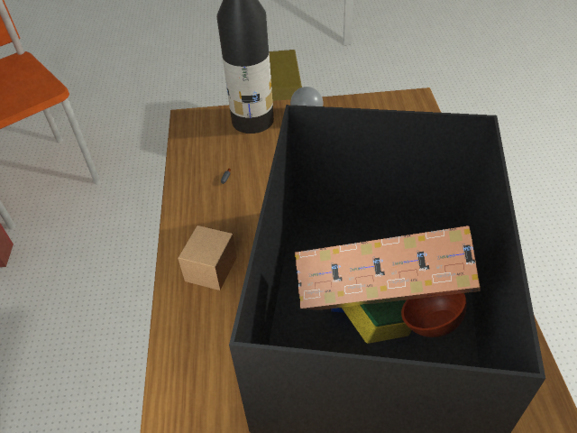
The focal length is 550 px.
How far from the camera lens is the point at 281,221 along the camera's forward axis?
0.833 meters

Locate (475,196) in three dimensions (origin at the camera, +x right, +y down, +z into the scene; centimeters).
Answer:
(29.1, -3.2, 86.2)

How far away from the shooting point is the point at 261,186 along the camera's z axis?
1019 millimetres

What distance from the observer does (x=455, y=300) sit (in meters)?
0.689

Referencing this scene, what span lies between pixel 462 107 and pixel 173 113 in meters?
1.832

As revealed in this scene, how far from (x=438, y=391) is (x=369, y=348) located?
226 mm

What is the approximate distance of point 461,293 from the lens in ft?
2.199

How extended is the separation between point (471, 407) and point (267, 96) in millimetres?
704

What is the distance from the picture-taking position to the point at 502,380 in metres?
0.526

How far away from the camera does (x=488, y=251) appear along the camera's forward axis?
0.754m

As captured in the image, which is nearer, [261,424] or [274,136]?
[261,424]

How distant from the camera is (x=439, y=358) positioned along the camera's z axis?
0.767m

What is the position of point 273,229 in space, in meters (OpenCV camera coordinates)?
(-0.020, 0.018, 0.758)

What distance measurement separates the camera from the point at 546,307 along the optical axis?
6.140 feet

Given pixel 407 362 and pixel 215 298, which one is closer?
pixel 407 362

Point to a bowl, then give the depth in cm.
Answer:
[435, 314], 70.1 cm

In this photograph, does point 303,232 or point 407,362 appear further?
point 303,232

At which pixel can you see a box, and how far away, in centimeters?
(388, 270), 63.5 centimeters

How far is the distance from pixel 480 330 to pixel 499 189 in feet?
0.641
